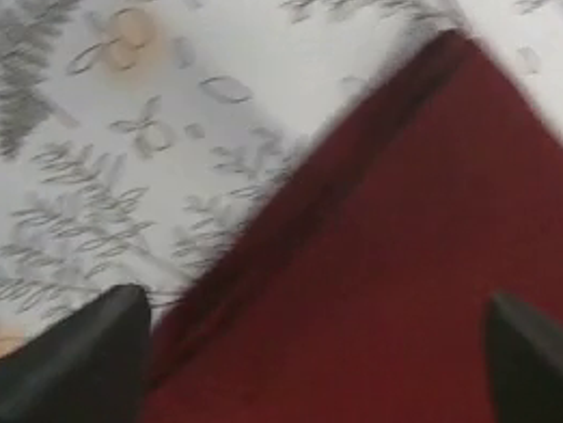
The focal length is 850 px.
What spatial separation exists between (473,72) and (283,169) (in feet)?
0.169

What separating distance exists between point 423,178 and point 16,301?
0.101 meters

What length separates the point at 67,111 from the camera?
0.615 feet

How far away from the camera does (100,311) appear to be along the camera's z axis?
0.432 ft

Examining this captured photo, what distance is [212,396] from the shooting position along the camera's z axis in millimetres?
212

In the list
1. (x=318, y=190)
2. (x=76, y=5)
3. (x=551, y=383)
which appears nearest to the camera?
(x=551, y=383)

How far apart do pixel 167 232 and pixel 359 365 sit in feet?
0.201

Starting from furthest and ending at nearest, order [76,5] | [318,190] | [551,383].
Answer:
1. [318,190]
2. [76,5]
3. [551,383]

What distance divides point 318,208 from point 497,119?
4.9 centimetres

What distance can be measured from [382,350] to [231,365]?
0.128 ft

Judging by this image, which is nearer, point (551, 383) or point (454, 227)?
point (551, 383)

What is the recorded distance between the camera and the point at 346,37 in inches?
7.66

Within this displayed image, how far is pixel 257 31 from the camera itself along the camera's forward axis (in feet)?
0.624

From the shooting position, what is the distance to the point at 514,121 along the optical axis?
0.208 meters

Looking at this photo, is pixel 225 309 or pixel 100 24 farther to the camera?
pixel 225 309

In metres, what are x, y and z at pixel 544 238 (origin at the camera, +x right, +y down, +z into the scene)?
(0.069, 0.007, 0.218)

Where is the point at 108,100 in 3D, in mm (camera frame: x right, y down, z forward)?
(-38, -25, 188)

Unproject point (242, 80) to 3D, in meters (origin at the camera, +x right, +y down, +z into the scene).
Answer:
(-0.009, -0.030, 0.193)

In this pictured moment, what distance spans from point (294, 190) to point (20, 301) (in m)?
0.068

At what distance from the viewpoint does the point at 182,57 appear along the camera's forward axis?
0.189 m

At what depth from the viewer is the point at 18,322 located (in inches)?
7.80

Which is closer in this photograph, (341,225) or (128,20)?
(128,20)

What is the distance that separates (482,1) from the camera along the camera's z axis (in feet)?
0.650
